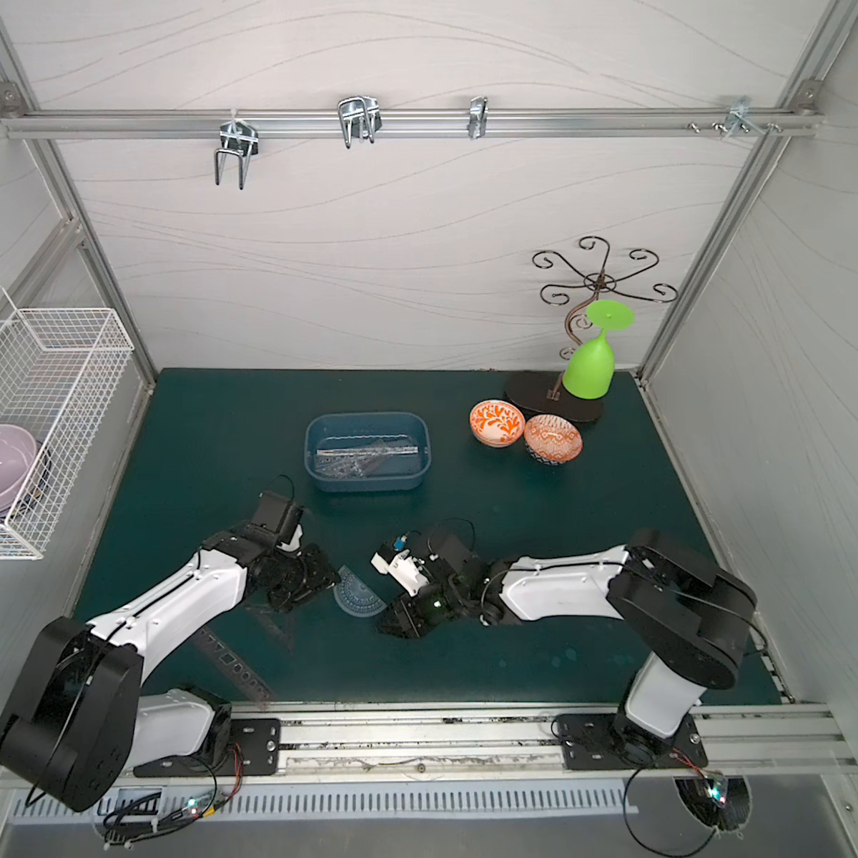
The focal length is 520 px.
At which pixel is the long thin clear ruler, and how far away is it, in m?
(359, 451), 1.076 m
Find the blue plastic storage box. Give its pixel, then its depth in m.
(344, 451), 1.078 m
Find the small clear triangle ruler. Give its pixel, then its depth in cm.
(283, 624), 86.8 cm
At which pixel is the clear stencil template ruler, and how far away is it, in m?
(354, 462), 1.064 m
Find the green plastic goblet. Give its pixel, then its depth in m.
(590, 370), 0.928 m
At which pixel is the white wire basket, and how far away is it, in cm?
(28, 387), 77.4 cm
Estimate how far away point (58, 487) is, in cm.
63.6
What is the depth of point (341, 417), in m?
1.063
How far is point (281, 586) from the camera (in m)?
0.733
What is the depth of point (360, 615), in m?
0.875
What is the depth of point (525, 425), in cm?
106.8
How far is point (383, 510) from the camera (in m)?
1.044
